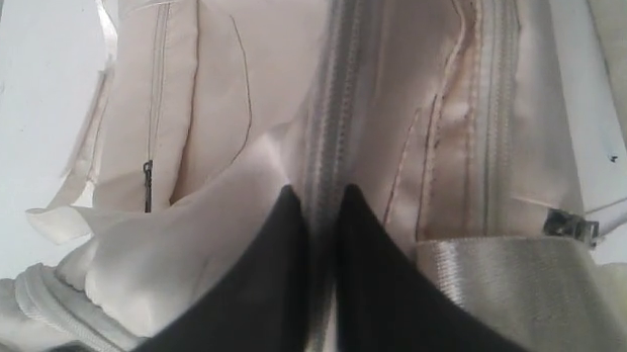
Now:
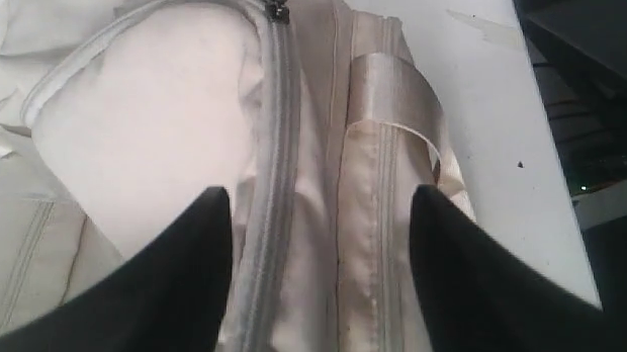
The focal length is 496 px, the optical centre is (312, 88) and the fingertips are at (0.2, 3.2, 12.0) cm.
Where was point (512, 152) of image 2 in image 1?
out of view
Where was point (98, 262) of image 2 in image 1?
[218, 39]
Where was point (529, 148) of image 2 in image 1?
out of view
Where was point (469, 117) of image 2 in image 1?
out of view
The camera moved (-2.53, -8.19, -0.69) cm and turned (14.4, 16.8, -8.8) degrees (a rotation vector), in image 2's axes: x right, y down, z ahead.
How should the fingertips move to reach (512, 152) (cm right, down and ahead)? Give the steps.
Match in image 1: out of view, so can't triangulate
Estimated depth ≈ 34.0 cm
Right of the camera ≈ 13.5 cm
Down from the camera ≈ 4.3 cm
From the fingertips = (right, down, depth) − fingertips = (13.5, 4.3, 34.0) − (0.2, 3.2, 12.0) = (13.3, 1.1, 22.0) cm
Is that point where the fingertips would close? no
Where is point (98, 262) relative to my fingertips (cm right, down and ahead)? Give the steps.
Match in image 1: (218, 39)
Lens distortion: small
Corrected for the turn = (218, 39) rotated by (-14.4, -16.8, 8.8) degrees = (53, 139)
Parallax in y = 139 − 262 = -123 px
Pixels from centre = 139 − 88 = 51 px
Depth = (focal length × move down − pixels from centre × move ahead) / parallax = (496 × (-8.19) − 51 × (-0.69)) / (-123) = (-4062.24 − (-35.19)) / (-123) = -4027.05 / (-123) = 32.7 cm
Right of the camera ≈ -13.9 cm
Down from the camera ≈ 11.3 cm
From the fingertips = (right, down, depth) − fingertips = (-13.9, 11.3, 32.7) − (0.2, 3.2, 12.0) = (-14.1, 8.1, 20.7) cm
Is that point where the fingertips would close? no
